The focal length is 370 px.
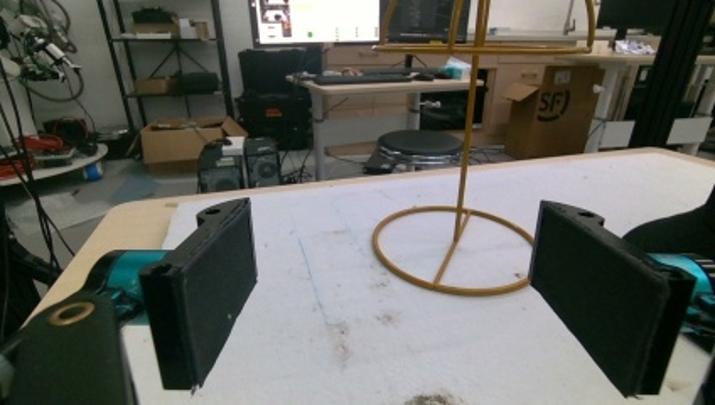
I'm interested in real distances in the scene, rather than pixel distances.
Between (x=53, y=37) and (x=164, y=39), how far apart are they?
62.7cm

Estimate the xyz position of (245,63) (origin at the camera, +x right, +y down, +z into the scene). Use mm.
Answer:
(-870, -1077, 2821)

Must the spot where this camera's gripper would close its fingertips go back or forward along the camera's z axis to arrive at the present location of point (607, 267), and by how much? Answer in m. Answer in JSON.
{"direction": "back", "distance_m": 0.038}

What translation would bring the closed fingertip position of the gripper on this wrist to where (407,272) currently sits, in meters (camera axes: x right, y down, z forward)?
(0.033, 0.053, 0.204)

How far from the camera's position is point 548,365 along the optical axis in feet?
0.74

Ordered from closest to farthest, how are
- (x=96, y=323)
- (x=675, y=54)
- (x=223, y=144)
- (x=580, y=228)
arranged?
(x=96, y=323), (x=580, y=228), (x=675, y=54), (x=223, y=144)

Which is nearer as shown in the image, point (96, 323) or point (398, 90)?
point (96, 323)

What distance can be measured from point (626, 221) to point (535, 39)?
2830 mm

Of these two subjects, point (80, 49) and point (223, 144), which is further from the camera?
point (80, 49)

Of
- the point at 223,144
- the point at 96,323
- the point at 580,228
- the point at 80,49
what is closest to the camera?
the point at 96,323

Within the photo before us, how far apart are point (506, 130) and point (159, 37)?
2.66m

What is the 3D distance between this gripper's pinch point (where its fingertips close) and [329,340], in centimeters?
16.1

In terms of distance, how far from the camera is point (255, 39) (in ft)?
5.25

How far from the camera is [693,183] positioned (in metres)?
0.51

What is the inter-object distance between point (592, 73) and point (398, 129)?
1.37m

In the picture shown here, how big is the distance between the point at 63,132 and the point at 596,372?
10.557 feet

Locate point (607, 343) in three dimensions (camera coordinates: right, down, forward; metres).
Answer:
(0.052, 0.029, 0.076)

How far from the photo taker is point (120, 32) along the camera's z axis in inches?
105.52

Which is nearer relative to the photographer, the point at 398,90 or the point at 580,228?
the point at 580,228

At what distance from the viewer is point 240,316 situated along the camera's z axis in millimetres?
269

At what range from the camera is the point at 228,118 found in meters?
2.68

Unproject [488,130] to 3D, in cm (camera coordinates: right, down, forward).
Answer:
(105.9, -58.4, 297.2)

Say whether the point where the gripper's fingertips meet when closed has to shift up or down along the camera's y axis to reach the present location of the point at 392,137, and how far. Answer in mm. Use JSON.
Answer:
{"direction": "up", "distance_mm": 248}

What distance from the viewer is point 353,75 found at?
1751mm

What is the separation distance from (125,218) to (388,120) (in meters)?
1.64

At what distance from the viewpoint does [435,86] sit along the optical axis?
161.3 centimetres

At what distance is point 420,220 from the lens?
16.11 inches
